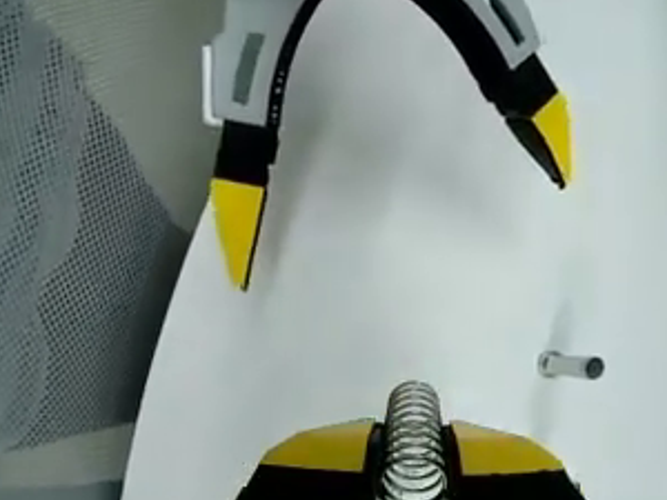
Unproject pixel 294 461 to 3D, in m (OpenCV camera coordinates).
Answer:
(-0.009, 0.043, 0.088)

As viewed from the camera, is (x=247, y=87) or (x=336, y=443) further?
(x=247, y=87)

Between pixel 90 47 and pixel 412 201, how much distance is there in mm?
218

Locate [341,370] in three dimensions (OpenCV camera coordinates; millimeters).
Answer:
(3, 68, 260)

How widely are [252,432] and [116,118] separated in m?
0.204

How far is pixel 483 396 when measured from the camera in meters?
0.251

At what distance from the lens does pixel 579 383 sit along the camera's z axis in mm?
247

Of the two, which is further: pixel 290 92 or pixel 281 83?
pixel 290 92

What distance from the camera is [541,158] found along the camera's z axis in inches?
8.17

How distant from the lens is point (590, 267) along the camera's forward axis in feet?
0.851

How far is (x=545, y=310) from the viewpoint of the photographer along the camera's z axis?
25.7 centimetres

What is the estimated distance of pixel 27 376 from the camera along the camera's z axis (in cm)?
23.5

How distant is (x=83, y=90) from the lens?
24.1cm

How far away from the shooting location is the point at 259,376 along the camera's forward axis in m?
0.262

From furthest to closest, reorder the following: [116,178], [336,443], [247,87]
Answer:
[116,178] → [247,87] → [336,443]

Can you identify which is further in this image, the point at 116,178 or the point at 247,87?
the point at 116,178

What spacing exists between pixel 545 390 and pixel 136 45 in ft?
1.071

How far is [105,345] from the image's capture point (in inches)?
11.09

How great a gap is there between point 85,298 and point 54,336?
0.032 m

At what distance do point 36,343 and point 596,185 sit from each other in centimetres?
36.6

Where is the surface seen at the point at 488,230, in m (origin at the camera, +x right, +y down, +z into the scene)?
(0.091, -0.011, 0.268)

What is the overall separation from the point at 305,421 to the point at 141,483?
11.9cm

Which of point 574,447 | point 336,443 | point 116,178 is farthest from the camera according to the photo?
point 116,178
